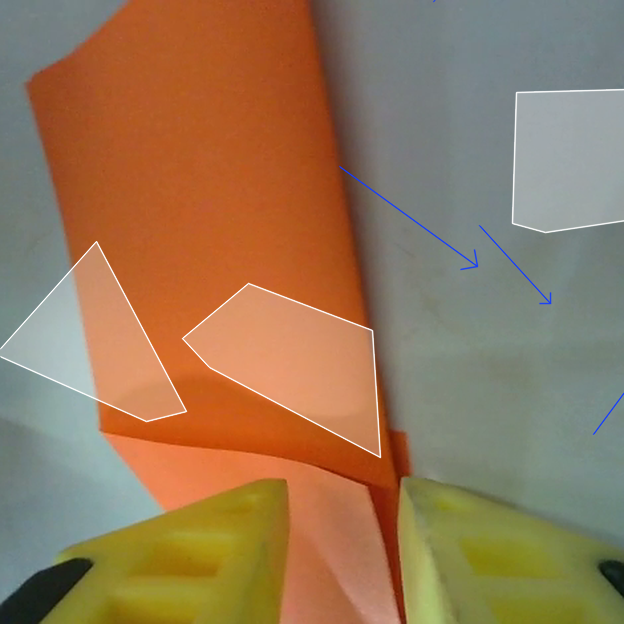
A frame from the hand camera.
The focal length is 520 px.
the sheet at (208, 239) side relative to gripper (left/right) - Left
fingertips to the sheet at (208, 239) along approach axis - 1.8 inches
